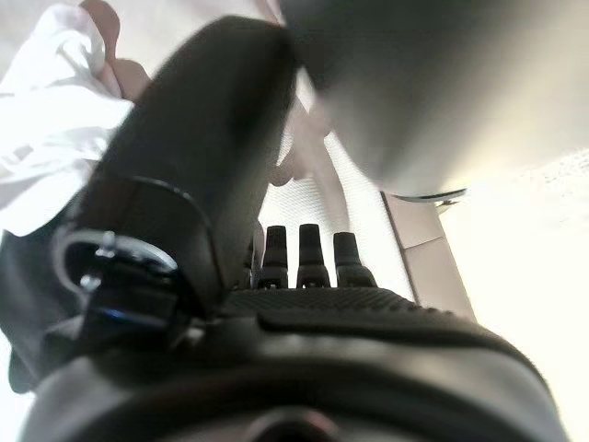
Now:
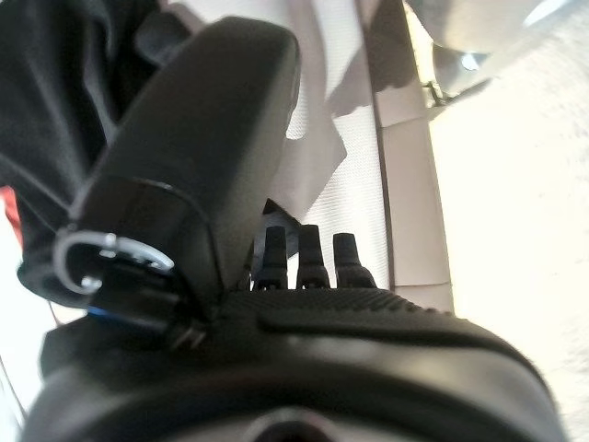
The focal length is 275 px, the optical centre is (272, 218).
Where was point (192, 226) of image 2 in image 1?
on the gripper
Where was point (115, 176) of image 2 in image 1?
on the gripper
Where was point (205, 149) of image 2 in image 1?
on the gripper
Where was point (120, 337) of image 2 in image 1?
on the gripper
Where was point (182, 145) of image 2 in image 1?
on the gripper
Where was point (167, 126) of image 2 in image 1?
on the gripper
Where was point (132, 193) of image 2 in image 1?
on the gripper
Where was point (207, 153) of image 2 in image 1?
on the gripper
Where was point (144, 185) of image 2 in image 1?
on the gripper
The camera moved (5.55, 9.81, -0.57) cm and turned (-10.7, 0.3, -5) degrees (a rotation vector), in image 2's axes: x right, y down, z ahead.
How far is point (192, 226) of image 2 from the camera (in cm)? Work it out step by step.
Match in image 1: it moves with the camera, so can't triangulate
Estimated depth ~ 5.3 cm
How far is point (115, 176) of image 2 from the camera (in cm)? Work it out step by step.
Match in image 1: it moves with the camera, so can't triangulate
Estimated depth ~ 5.4 cm
